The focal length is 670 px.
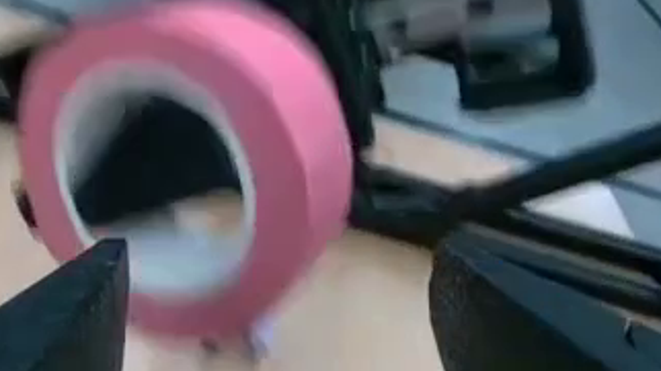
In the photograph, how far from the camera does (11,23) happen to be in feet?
2.09

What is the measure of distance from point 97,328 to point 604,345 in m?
0.06

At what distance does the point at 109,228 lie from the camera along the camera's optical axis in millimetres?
126

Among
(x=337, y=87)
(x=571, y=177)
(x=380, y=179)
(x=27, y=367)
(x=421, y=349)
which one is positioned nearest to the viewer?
(x=27, y=367)

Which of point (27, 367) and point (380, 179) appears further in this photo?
point (380, 179)

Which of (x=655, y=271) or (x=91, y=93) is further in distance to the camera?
(x=655, y=271)

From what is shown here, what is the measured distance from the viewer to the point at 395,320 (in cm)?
49.3

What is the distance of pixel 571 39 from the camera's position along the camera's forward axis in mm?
168

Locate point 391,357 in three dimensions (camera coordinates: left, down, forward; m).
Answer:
(-0.038, 0.115, 0.467)

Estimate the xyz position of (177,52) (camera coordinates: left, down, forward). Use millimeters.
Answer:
(25, -22, 104)

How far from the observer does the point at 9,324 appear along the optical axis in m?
0.07

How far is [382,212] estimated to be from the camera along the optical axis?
551 mm

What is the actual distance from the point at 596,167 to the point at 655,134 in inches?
1.73

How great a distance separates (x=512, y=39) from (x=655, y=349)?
4.48 inches

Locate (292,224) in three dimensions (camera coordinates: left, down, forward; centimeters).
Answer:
(0.7, 0.6, 10.9)

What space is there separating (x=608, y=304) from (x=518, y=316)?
0.55 m

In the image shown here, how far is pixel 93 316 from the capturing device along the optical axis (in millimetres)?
81

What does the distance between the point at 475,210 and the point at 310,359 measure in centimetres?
19.2

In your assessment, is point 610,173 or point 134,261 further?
point 610,173

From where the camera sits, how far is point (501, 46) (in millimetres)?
177

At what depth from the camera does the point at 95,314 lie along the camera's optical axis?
3.21 inches

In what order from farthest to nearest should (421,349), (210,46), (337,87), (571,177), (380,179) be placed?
(380,179) → (571,177) → (421,349) → (337,87) → (210,46)

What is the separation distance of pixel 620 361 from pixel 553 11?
0.11 meters
